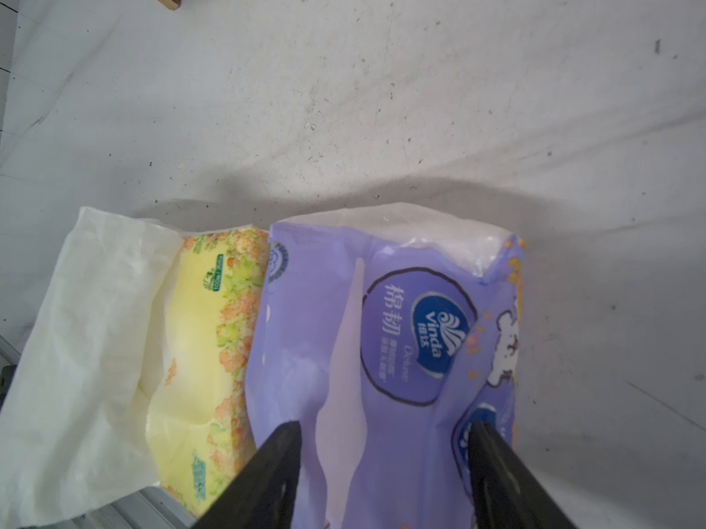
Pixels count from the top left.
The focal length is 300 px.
The purple box at <385, 324> lies at roughly 0.096 meters from the camera.
